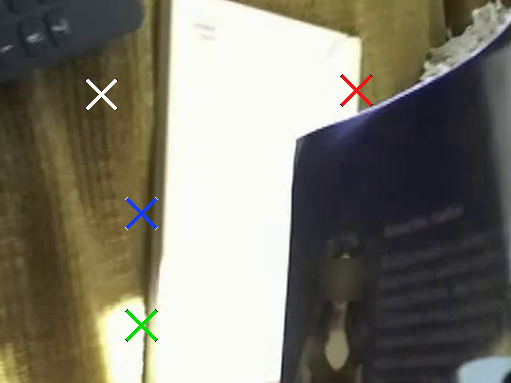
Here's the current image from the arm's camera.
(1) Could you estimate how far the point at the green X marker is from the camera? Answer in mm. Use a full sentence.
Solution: The distance between the lens and the point at the green X marker is 342 millimetres.
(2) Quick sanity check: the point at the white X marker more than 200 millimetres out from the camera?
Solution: yes
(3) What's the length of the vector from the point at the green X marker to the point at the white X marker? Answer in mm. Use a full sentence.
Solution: Measured in 3D, the distance from the point at the green X marker to the point at the white X marker is 87 millimetres.
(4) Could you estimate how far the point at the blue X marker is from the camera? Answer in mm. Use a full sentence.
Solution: From the lens, the point at the blue X marker is about 341 millimetres away.
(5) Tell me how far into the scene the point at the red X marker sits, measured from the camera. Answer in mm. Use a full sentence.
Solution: The camera's distance to the point at the red X marker comes out to 441 millimetres.
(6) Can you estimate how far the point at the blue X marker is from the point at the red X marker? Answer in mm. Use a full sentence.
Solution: Measured in 3D, the distance from the point at the red X marker to the point at the blue X marker is 148 millimetres.
